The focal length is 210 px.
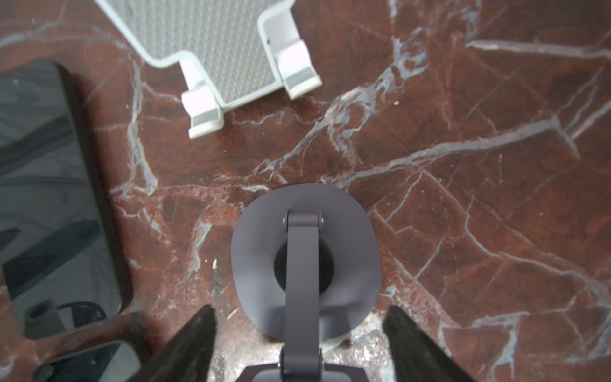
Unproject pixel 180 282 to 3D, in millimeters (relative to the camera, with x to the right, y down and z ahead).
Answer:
(-70, 50, 129)

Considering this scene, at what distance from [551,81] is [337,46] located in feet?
0.37

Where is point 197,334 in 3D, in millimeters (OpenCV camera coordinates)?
(-36, 48, 78)

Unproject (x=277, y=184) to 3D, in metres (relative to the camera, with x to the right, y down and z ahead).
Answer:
(-0.012, -0.005, 0.125)

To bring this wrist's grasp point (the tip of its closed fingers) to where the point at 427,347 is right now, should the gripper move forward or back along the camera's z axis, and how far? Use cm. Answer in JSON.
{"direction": "back", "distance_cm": 2.7}

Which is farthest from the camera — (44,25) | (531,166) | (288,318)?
(44,25)

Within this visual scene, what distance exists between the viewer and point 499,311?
115 millimetres

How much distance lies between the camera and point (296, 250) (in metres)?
0.10

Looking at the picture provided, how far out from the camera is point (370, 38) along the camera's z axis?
121 mm

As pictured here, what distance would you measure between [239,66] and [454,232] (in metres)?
0.14

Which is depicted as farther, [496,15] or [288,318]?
[496,15]

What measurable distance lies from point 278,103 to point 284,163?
3.3 centimetres

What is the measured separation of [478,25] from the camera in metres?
0.12

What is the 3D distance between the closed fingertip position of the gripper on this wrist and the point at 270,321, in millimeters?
37

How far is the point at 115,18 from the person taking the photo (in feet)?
0.25

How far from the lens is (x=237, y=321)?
126mm

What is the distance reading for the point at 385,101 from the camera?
0.12 meters

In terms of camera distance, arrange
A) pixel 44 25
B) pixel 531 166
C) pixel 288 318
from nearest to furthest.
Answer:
pixel 288 318 < pixel 531 166 < pixel 44 25

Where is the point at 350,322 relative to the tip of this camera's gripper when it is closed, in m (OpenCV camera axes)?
(0.031, 0.018, 0.026)

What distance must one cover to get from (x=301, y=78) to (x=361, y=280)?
0.10 metres

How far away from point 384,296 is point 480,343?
55mm

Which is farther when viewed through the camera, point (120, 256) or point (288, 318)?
point (120, 256)

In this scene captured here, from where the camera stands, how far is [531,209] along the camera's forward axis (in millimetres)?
114

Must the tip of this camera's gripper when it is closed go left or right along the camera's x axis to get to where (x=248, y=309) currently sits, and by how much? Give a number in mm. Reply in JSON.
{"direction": "left", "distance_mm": 27}

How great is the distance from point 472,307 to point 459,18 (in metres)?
0.15

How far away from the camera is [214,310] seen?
0.13 metres

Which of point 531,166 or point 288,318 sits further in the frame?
point 531,166
